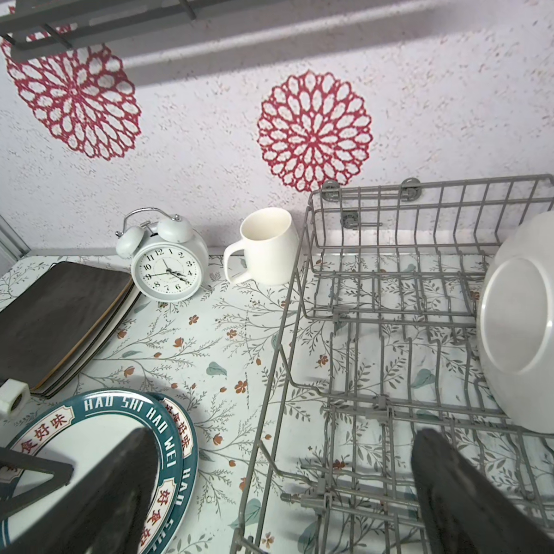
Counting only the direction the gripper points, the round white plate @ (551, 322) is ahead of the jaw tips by 5.3 in.
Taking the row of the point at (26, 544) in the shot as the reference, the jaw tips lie above it.
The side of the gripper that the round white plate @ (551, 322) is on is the right.
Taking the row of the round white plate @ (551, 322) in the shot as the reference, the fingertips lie below it.
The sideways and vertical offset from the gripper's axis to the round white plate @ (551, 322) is 7.9 in right and 1.9 in down.
